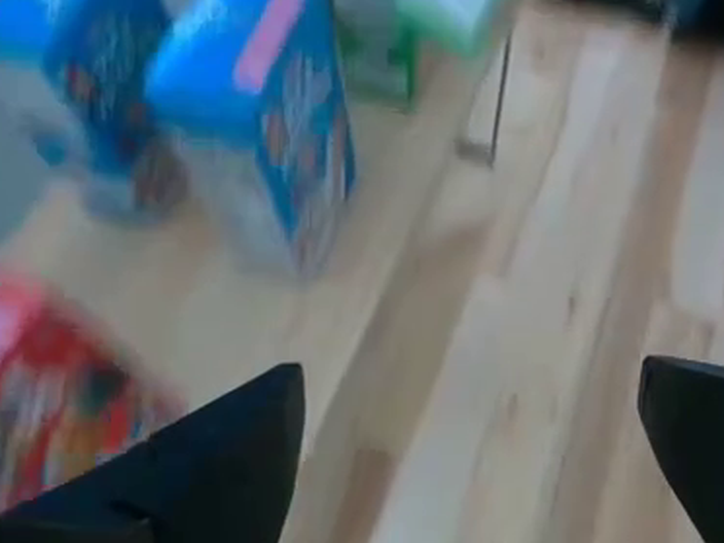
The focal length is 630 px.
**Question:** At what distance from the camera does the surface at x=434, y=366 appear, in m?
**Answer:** 0.446 metres.

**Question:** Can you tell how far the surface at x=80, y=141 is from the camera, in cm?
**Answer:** 27.9 centimetres.

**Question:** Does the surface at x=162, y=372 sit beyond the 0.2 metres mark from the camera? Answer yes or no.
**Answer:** Yes.

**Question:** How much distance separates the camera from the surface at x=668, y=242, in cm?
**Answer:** 47.6 centimetres.

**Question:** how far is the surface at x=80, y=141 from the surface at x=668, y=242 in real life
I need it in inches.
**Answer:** 16.2 inches.

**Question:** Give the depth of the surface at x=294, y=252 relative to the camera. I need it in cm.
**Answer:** 29.4 centimetres.

